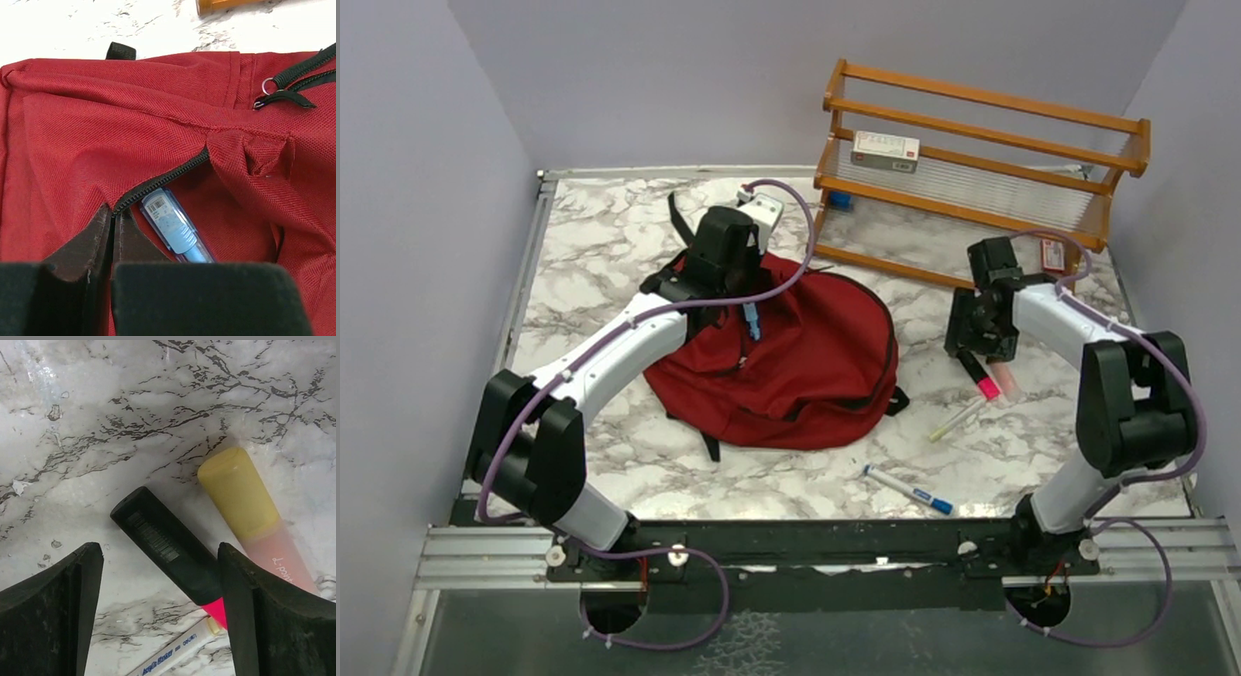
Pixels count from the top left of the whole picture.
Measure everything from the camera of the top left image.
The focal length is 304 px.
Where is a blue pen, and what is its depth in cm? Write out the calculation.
Location: (173, 224)
Edges: (162, 240), (191, 221)
Span in pixels = √((191 − 162)² + (240 − 221)²) = 35 px
Actual span ≈ 2.5 cm
Distance = focal length × actual span / span in pixels = 304 × 2.5 / 35 = 21.7 cm
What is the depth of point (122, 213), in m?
0.126
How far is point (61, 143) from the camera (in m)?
0.197
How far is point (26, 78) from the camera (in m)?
0.224
